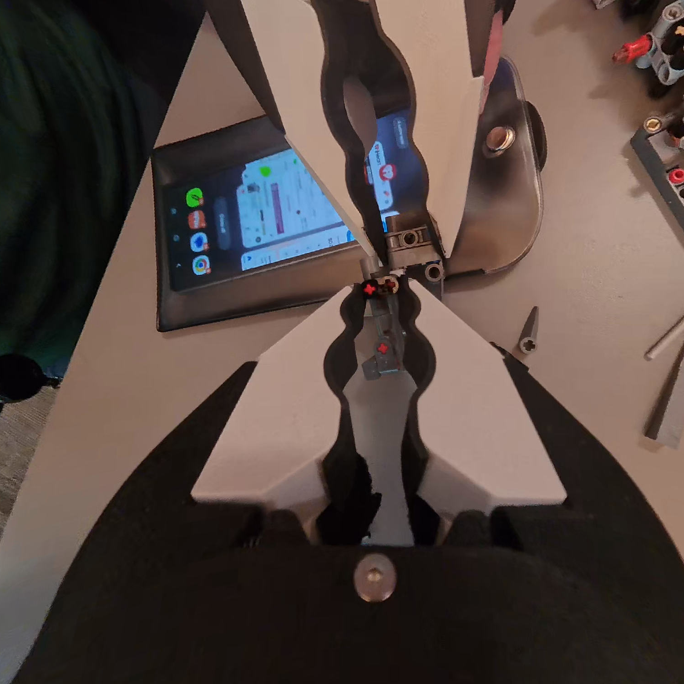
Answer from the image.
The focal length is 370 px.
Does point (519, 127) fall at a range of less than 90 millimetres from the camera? Nope.
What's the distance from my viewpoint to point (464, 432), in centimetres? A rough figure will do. 7 centimetres.
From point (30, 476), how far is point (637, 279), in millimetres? 356 millimetres.
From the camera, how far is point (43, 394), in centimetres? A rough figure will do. 134 centimetres.
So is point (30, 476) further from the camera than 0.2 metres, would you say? Yep.
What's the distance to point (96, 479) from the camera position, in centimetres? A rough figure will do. 24 centimetres.
